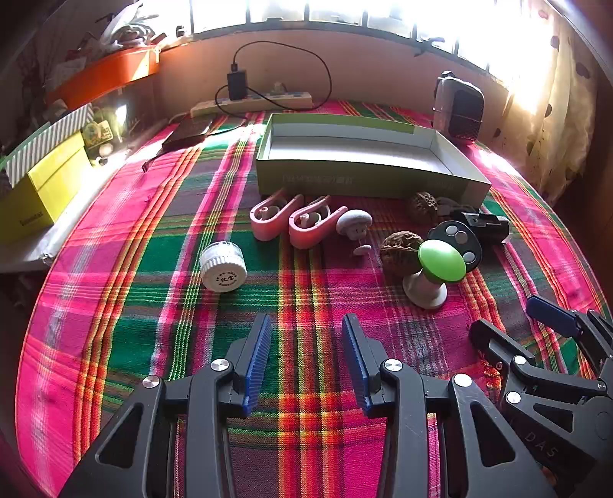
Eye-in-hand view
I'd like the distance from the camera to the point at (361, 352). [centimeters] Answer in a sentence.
It's roughly 8.5 cm from the lens.
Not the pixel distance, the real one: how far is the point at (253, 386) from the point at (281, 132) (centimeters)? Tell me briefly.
Somewhere around 30.1 cm.
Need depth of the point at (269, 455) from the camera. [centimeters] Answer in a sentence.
That's 8.1 cm.
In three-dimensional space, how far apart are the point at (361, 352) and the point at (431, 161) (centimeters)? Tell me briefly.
Best guess: 29.6 cm.
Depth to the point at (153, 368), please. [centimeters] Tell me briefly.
About 10.4 cm.
